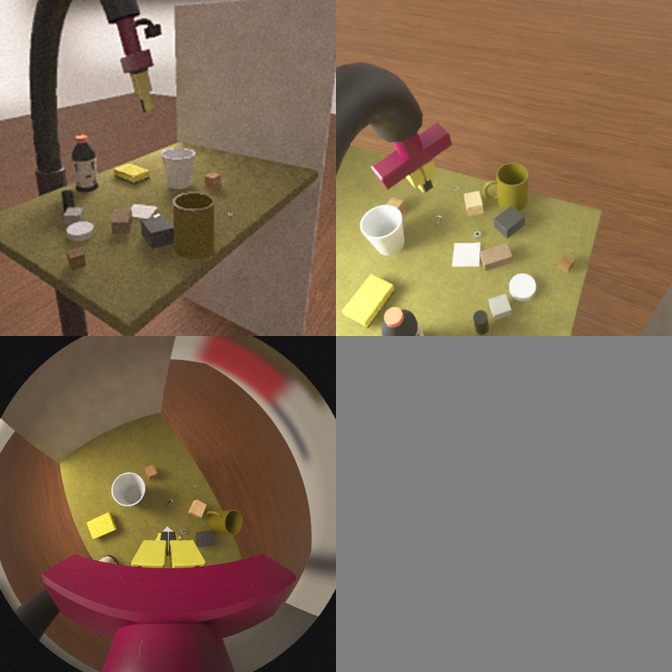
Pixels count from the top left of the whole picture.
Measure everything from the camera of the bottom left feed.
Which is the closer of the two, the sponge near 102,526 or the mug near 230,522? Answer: The sponge is nearer.
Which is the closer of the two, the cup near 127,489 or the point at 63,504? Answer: The cup near 127,489 is nearer.
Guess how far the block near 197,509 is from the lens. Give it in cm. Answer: It's about 37.4 cm away.
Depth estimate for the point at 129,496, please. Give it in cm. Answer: The camera is 37.6 cm from the point at 129,496.
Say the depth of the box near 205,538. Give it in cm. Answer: Around 36.5 cm.
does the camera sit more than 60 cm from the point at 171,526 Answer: No.
